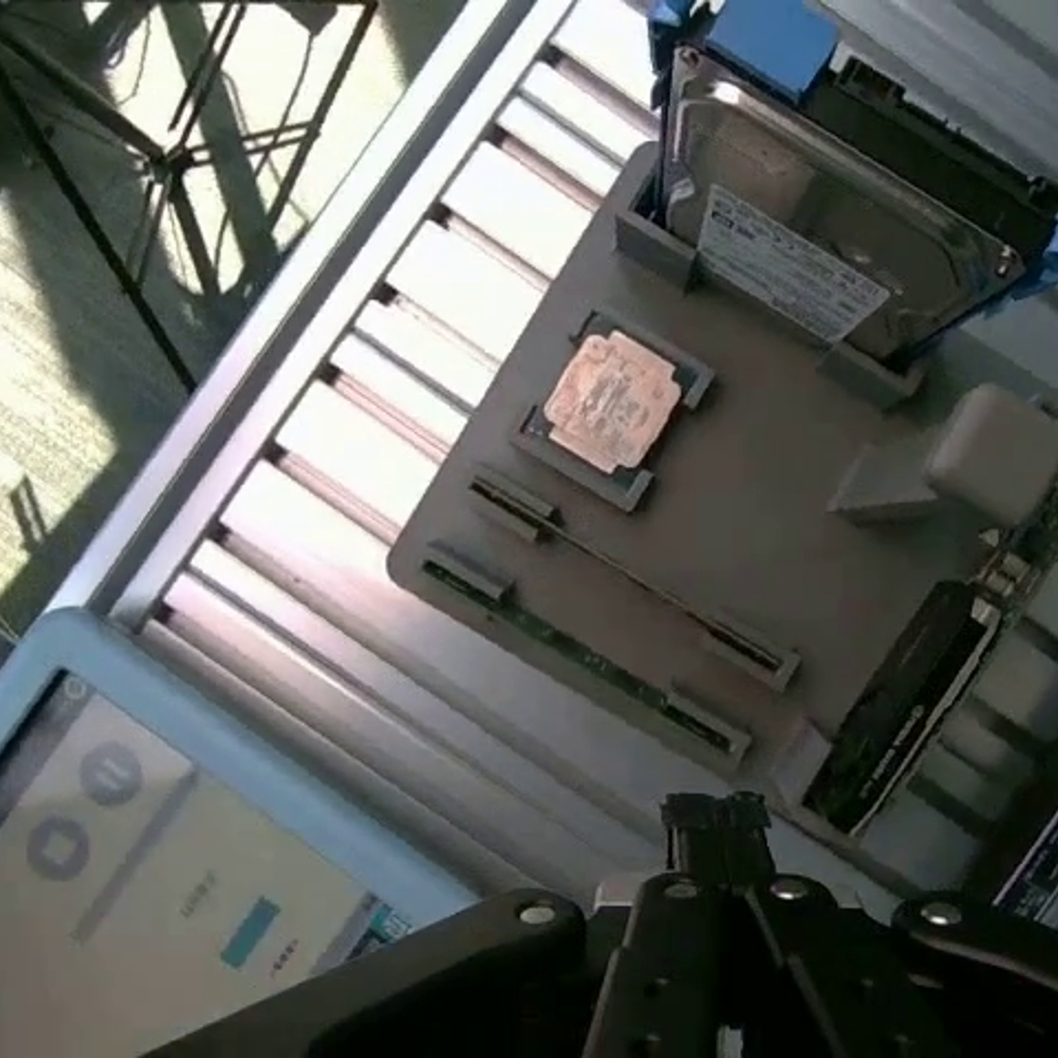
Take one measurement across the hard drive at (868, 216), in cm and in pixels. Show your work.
True size ~ 10.0 cm
Endpoints: (669, 105), (1003, 292)
Size in pixels = sqrt((1003 - 669)**2 + (292 - 105)**2) = 383 px
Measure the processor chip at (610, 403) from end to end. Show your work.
True size ~ 5.0 cm
Endpoints: (578, 457), (645, 346)
Size in pixels = sqrt((645 - 578)**2 + (457 - 346)**2) = 130 px
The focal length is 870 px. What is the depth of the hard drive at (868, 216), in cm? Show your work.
Distance from the camera = focal length * true size / size in pixels = 870 * 10.0 / 383 = 22.7 cm
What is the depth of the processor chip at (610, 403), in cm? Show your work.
Distance from the camera = focal length * true size / size in pixels = 870 * 5.0 / 130 = 33.5 cm
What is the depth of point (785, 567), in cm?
34.9
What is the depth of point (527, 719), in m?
0.351
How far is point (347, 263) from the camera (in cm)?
35.4
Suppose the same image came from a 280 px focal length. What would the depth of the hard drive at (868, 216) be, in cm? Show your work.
Distance from the camera = focal length * true size / size in pixels = 280 * 10.0 / 383 = 7.3 cm
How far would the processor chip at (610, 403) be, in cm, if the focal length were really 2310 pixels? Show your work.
Distance from the camera = focal length * true size / size in pixels = 2310 * 5.0 / 130 = 88.8 cm
